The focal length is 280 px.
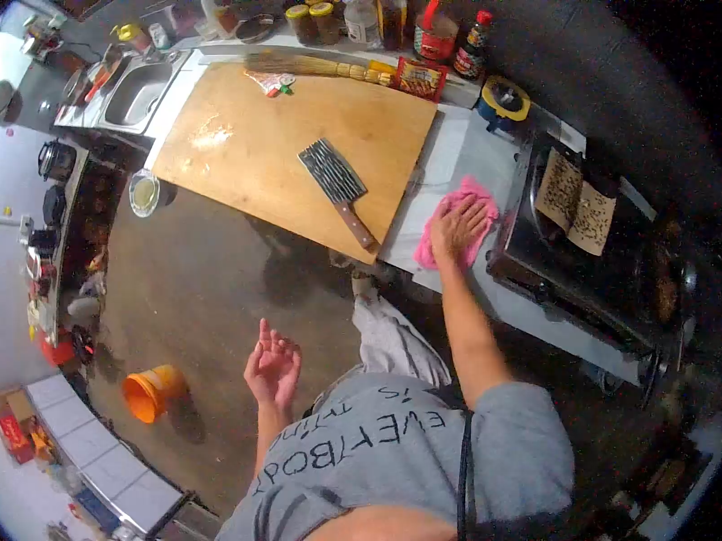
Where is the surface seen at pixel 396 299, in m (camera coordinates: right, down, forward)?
(0.155, 0.127, 1.212)

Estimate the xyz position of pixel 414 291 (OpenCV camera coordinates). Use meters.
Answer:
(0.233, 0.091, 1.188)

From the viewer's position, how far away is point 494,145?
589 millimetres

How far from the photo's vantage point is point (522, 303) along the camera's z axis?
56.9 cm

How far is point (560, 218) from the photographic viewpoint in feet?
1.502

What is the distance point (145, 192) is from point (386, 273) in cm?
103.5

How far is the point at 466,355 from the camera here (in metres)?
0.373

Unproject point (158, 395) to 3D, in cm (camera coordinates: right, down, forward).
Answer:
(-116.3, 73.6, 117.2)

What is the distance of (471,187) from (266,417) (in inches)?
24.95

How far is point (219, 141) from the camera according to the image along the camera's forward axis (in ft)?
2.108

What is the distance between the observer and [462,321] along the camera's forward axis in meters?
0.420

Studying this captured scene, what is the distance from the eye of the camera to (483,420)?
0.701 feet

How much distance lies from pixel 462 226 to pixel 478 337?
0.277 metres

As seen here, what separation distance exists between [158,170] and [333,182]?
1.988 feet

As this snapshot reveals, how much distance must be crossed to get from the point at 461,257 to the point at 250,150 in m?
0.585

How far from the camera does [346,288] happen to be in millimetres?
1279

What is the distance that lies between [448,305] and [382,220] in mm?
241

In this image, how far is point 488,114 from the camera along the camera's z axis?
58.6 cm
